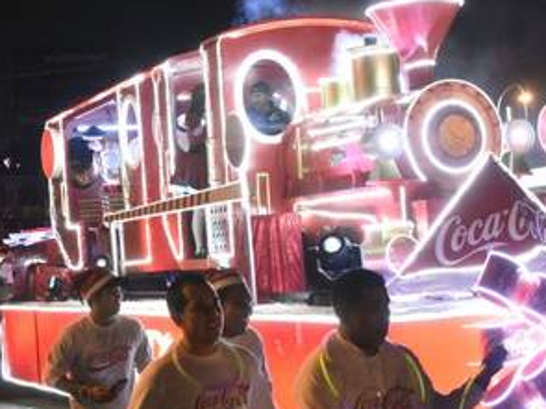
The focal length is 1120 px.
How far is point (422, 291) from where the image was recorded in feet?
26.2

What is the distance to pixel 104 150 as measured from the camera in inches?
610

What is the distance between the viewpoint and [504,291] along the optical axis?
7066 millimetres

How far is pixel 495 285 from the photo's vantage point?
708cm

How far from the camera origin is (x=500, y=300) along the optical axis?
7053mm

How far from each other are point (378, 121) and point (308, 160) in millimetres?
1135

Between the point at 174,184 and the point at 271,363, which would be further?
the point at 174,184

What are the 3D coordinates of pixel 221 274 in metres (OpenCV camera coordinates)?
(-0.30, 0.40, 6.33)

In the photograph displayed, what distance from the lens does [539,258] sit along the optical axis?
26.2 ft

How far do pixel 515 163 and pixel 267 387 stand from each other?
5885 millimetres

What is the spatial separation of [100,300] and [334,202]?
169 inches

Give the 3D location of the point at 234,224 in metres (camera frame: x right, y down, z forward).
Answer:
(-0.37, 0.19, 10.60)

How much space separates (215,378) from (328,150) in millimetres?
6238

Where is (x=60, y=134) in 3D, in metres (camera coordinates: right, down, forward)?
(-3.03, -1.00, 15.74)

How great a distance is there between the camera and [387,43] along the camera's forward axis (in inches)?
410

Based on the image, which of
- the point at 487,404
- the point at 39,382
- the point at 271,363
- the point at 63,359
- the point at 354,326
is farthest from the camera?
the point at 39,382

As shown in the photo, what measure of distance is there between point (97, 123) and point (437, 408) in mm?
11629

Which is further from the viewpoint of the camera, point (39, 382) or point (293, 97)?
point (39, 382)

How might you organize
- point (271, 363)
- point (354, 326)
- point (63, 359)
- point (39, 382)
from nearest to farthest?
1. point (354, 326)
2. point (63, 359)
3. point (271, 363)
4. point (39, 382)

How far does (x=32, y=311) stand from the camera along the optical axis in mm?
13098

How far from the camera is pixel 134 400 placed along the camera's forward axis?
14.3 feet

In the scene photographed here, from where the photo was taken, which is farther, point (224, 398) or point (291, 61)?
point (291, 61)

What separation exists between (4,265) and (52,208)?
13748mm
